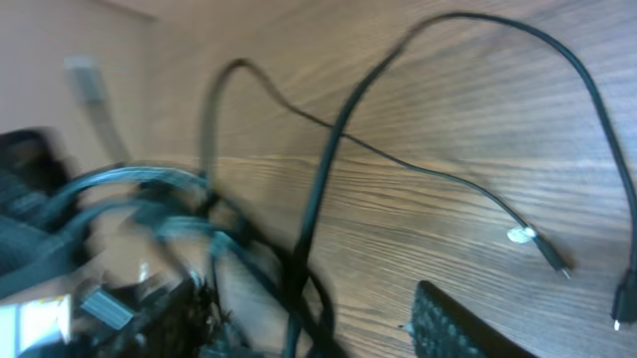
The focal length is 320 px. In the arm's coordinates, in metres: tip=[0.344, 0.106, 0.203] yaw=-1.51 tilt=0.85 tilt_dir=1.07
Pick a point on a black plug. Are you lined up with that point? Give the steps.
Black plug: pixel (551, 255)
Going straight down, the gripper lands at: (511, 219)
Error right in the picture ≈ 0.027 m
Error up in the picture ≈ -0.023 m
Picture right, in the arm's axes = (cos(yaw), sin(yaw)) = (cos(-1.51), sin(-1.51)) = (0.061, -0.998)
Picture up, in the arm's axes = (-sin(yaw), cos(yaw)) = (0.998, 0.061)
Move = error right × picture right + error up × picture up = 0.027 × (0.061, -0.998) + (-0.023) × (0.998, 0.061) = (-0.021, -0.028) m
New position = tip + move = (0.344, 0.106) + (-0.021, -0.028) = (0.323, 0.078) m
Length of the move = √((-0.021)² + (-0.028)²) = 0.035 m
Lined up (within 0.02 m)? 0.035 ≥ 0.02, so no
